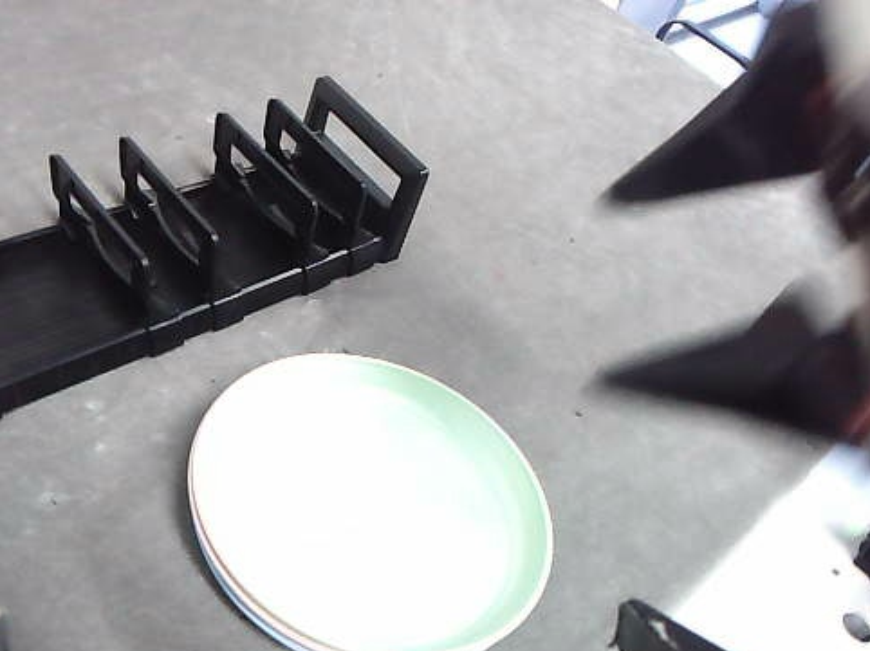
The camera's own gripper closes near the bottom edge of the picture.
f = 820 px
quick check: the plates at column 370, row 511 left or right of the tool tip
I'm going with right.
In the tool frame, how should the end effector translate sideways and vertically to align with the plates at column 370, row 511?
Go 31mm right and 139mm down.
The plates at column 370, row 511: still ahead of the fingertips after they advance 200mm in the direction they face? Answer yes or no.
Yes
